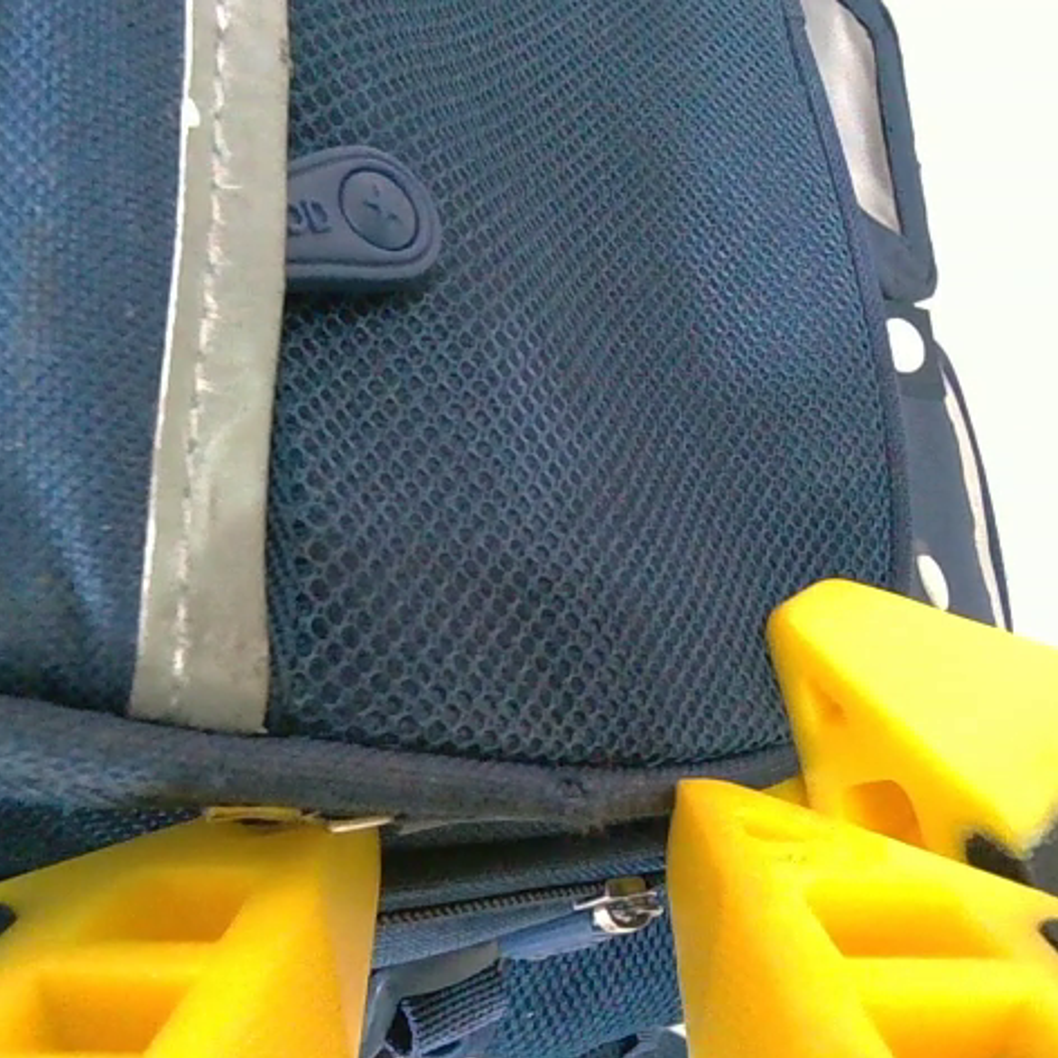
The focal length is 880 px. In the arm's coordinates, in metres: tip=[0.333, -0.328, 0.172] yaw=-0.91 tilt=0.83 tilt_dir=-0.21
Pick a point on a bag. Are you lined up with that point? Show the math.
Bag: pixel (429, 539)
Going straight down, the gripper lands at: (516, 807)
Gap right in the image ~ -0.014 m
Gap up in the image ~ 0.029 m
Image right, in the arm's axes = (cos(yaw), sin(yaw)) = (cos(-0.91), sin(-0.91)) = (0.614, -0.790)
Image up, in the arm's axes = (-sin(yaw), cos(yaw)) = (0.790, 0.614)
Move = gap right * image right + gap up * image up = -0.014 * (0.614, -0.790) + 0.029 * (0.790, 0.614) = (0.014, 0.029) m
Target = tip + move = (0.333, -0.328) + (0.014, 0.029) = (0.347, -0.299) m
Distance to move = sqrt(0.014**2 + 0.029**2) = 0.032 m
Lined up (within 0.02 m)? 0.032 >= 0.02, so no
